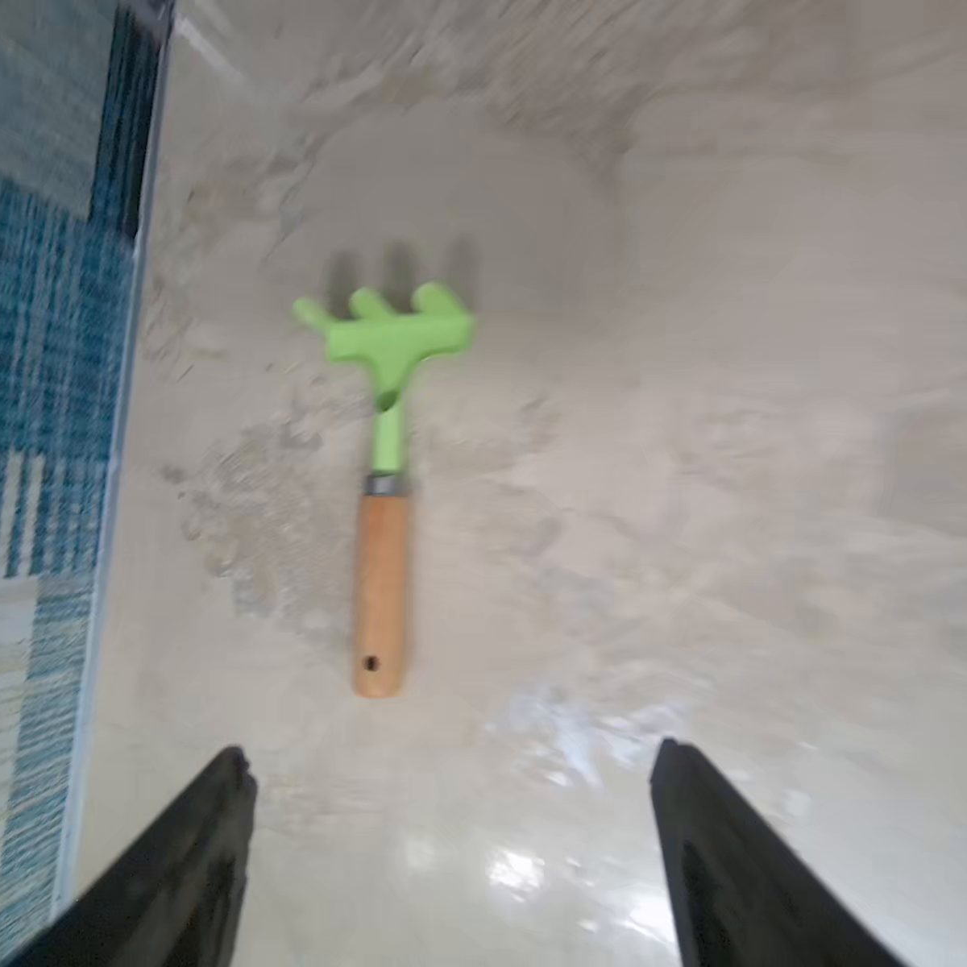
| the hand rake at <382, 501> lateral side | Left |
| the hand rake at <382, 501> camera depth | 24.4 cm |
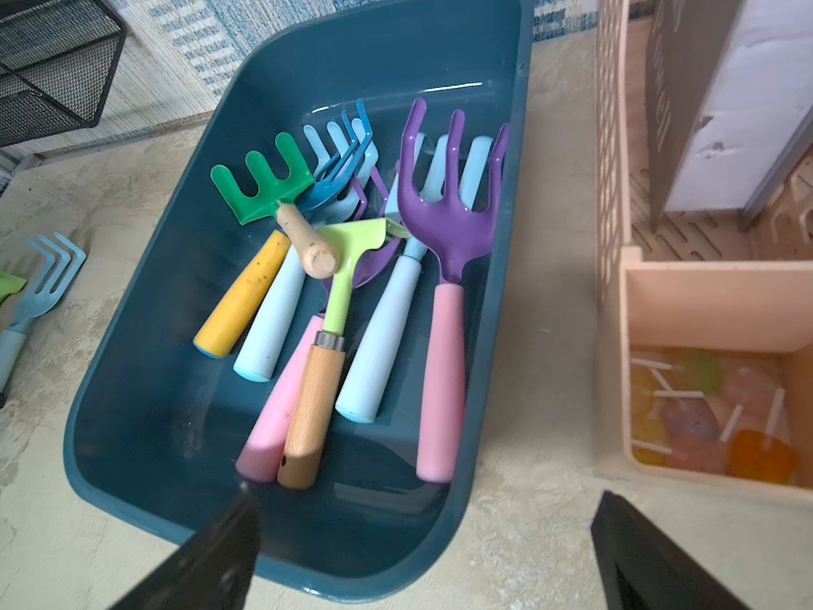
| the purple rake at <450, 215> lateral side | Right |
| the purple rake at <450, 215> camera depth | 23.9 cm |
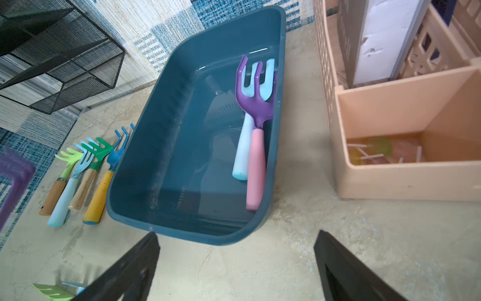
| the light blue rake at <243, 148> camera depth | 24.6 cm |
